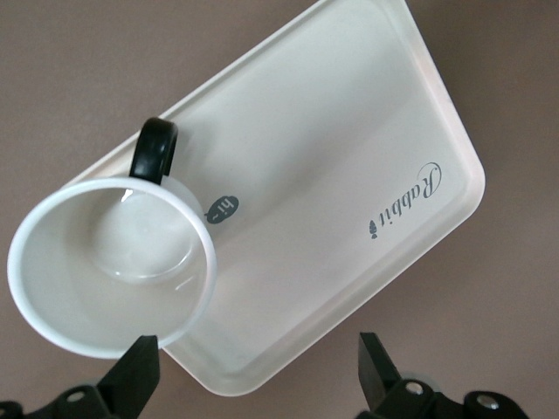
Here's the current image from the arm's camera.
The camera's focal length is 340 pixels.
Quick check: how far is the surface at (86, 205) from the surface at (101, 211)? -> 20 millimeters.
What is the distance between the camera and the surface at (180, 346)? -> 278 millimeters.
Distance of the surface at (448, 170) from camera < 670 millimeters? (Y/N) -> Y.
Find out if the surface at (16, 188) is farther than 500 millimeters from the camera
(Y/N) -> N.
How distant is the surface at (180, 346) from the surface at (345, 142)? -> 216 millimeters.
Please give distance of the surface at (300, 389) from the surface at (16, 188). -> 284 millimeters.
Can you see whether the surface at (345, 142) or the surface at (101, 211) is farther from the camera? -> The surface at (345, 142).
